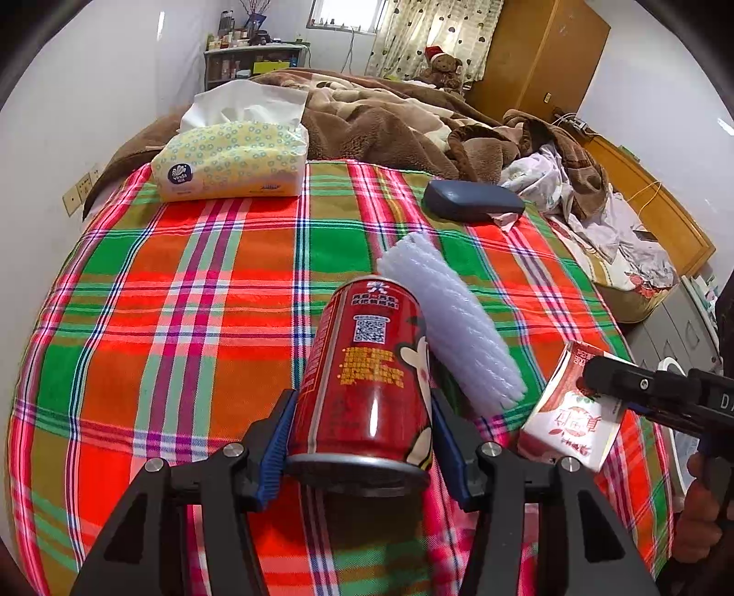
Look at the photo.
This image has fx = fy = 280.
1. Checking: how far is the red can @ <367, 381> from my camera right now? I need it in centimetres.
9.2
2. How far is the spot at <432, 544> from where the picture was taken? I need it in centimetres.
9.9
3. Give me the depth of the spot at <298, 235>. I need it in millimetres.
198
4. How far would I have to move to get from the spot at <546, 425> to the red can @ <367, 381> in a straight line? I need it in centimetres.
9.5
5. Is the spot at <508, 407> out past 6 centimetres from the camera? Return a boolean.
True
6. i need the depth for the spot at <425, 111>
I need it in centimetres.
58.5
